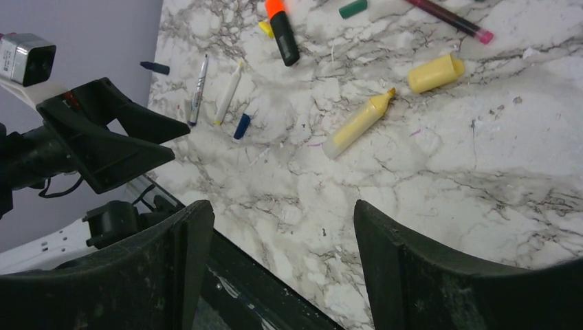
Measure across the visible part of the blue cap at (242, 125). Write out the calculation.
Physical span ≈ 4.1 cm
Opposite edges: (237, 139), (247, 115)
Span in pixels = √((247 − 237)² + (139 − 115)²) = 26 px
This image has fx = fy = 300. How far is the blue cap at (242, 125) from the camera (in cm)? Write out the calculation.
Distance from the camera = focal length × physical span ÷ span in pixels = 300 × 4.1 ÷ 26 = 47.3 cm
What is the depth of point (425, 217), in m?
0.28
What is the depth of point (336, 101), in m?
0.35
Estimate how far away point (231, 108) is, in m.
0.49
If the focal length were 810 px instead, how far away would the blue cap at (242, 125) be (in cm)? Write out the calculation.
Distance from the camera = focal length × physical span ÷ span in pixels = 810 × 4.1 ÷ 26 = 127.7 cm
